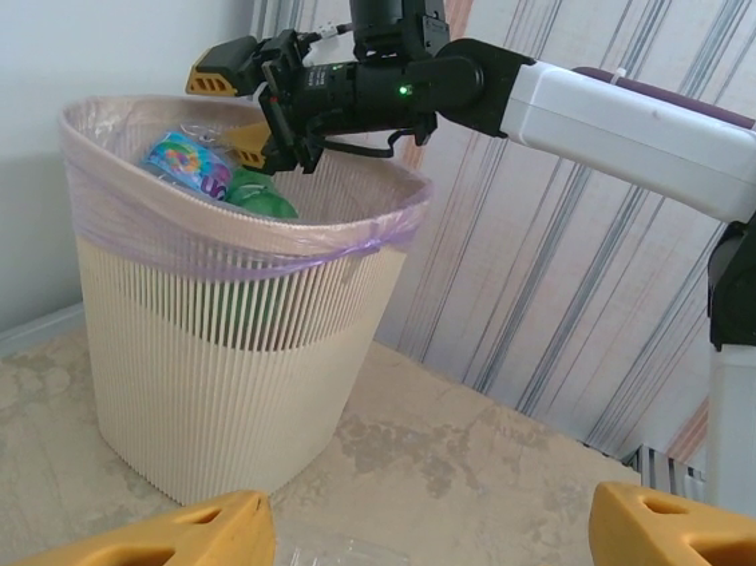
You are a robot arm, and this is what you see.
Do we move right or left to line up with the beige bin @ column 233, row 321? Left
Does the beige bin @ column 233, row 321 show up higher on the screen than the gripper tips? Yes
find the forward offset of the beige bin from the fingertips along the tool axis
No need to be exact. 24 cm
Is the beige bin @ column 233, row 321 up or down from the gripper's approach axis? Down
